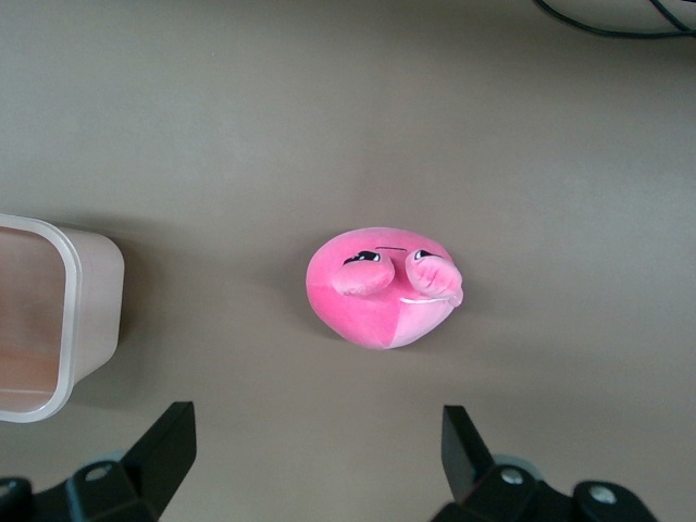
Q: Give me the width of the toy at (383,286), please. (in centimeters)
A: 17.1 cm
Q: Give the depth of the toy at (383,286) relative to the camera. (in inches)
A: 15.8 in
